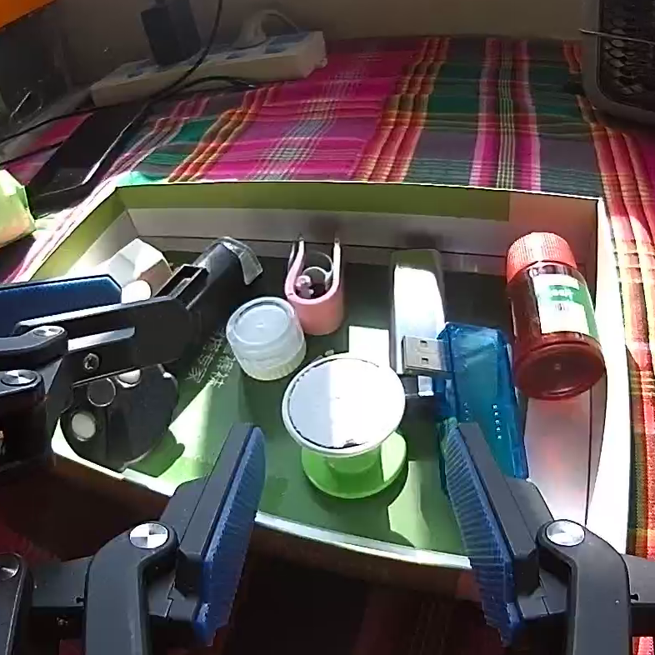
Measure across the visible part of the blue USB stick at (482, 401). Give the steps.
True span ≈ 2.4 cm
Opposite edges: (439, 407), (516, 397)
Apparent span = √((516 - 439)² + (407 - 397)²) = 78 px
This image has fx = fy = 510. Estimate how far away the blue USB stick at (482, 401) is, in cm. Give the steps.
Distance = focal length · true span / apparent span = 510 · 2.4 / 78 = 15.7 cm
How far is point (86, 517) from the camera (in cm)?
15.6
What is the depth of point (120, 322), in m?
0.143
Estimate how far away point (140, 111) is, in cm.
41.3
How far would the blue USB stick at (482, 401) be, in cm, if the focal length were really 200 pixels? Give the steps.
Distance = focal length · true span / apparent span = 200 · 2.4 / 78 = 6.2 cm
